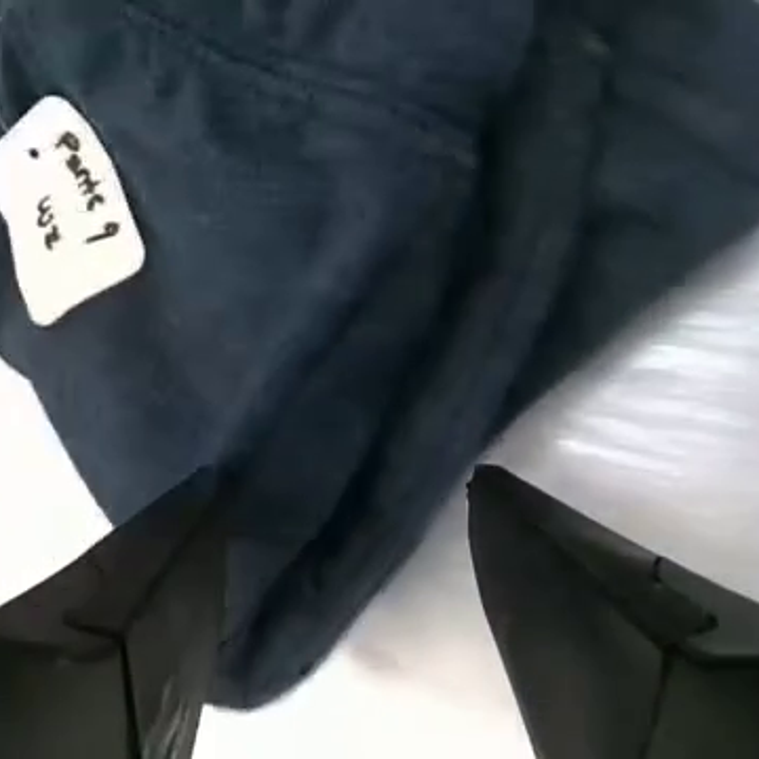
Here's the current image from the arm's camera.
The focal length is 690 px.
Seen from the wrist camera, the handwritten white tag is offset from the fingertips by 6.5 cm left.
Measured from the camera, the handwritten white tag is 16.6 cm away.
